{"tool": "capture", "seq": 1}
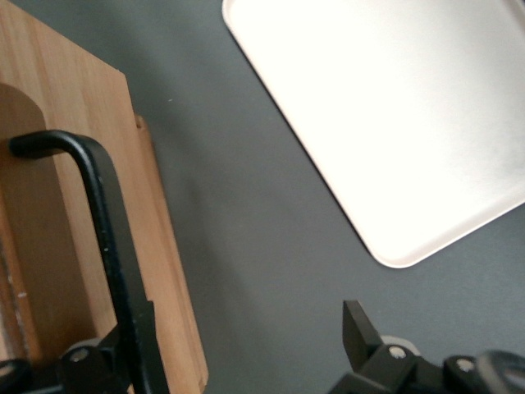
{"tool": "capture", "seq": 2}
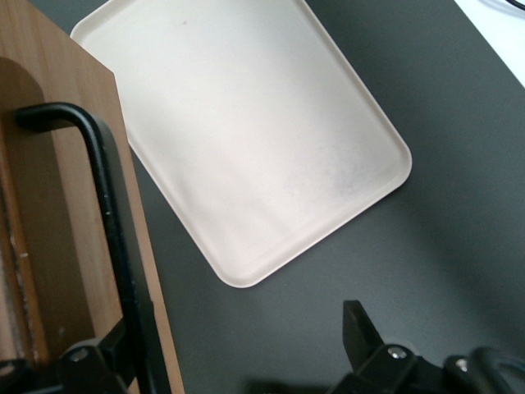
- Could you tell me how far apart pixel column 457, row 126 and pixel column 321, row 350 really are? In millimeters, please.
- approximately 312 mm
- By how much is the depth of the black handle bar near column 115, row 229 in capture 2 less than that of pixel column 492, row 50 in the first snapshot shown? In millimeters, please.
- 225 mm
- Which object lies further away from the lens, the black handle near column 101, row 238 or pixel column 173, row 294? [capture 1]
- pixel column 173, row 294
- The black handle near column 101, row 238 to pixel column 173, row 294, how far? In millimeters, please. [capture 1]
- approximately 163 mm
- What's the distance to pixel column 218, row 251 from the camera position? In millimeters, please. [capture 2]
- approximately 380 mm
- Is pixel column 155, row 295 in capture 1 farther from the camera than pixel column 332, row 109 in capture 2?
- nope
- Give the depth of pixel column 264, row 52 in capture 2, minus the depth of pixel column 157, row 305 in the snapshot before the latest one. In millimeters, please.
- 155 mm
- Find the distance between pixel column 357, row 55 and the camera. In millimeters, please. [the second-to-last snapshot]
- approximately 356 mm
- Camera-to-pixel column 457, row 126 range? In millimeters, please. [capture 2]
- approximately 373 mm
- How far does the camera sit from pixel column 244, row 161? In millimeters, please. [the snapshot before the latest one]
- approximately 379 mm
